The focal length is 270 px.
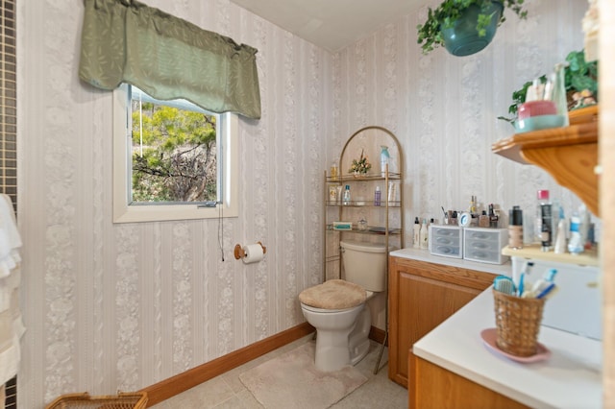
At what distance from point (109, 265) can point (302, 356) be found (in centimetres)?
144

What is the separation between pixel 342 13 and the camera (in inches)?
81.7

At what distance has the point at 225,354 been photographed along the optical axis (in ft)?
6.28

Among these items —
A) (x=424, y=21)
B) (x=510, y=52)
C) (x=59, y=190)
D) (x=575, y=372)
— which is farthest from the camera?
(x=424, y=21)

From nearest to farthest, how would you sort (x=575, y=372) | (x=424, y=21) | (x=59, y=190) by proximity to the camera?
(x=575, y=372) → (x=59, y=190) → (x=424, y=21)

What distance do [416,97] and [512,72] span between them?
59 cm

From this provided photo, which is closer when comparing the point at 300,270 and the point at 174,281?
the point at 174,281

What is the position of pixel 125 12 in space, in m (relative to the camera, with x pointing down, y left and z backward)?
(-1.04, 0.99, -1.49)

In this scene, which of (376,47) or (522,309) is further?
(376,47)

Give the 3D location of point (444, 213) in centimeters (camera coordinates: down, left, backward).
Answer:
(6, -94, -189)

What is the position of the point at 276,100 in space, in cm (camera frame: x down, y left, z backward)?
(-84, 25, -220)

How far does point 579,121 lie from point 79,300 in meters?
2.36

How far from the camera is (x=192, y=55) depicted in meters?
1.71

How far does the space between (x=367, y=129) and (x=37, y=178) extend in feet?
7.07

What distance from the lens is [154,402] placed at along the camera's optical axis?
161 centimetres

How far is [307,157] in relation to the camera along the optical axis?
2434mm

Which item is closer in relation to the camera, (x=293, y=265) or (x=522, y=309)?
(x=522, y=309)

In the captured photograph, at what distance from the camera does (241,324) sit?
2.01 meters

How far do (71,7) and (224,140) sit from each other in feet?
3.25

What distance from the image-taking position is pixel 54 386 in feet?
4.39

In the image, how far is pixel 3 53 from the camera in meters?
1.21

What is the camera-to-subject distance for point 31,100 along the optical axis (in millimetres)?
1284

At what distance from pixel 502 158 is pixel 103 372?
2.57 metres
